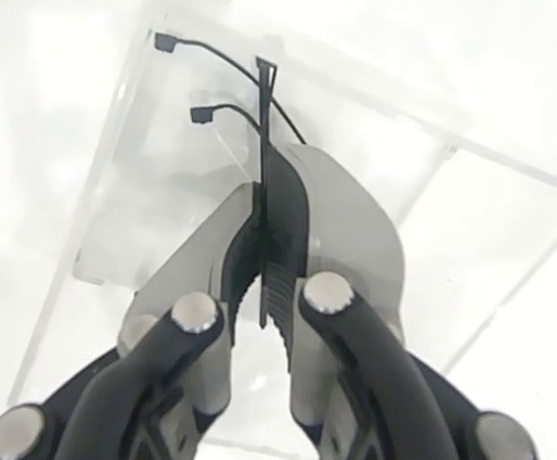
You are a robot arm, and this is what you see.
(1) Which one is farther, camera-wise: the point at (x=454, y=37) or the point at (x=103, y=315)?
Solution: The point at (x=103, y=315).
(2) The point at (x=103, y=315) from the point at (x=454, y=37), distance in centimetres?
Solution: About 13.0 cm.
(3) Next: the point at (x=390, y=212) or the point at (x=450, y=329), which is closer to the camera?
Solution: The point at (x=390, y=212).
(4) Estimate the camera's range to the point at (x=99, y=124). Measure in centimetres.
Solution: About 11.8 cm.
